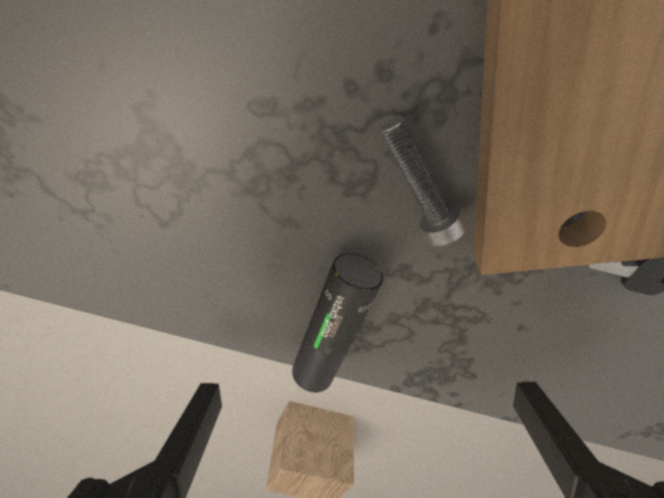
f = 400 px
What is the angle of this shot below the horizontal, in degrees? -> 53 degrees
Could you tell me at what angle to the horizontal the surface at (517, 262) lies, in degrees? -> 0 degrees
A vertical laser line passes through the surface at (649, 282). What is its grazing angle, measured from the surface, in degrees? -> 90 degrees
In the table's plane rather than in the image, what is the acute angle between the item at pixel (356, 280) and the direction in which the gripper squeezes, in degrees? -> 72 degrees
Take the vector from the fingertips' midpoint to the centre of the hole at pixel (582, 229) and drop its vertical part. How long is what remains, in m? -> 0.091 metres
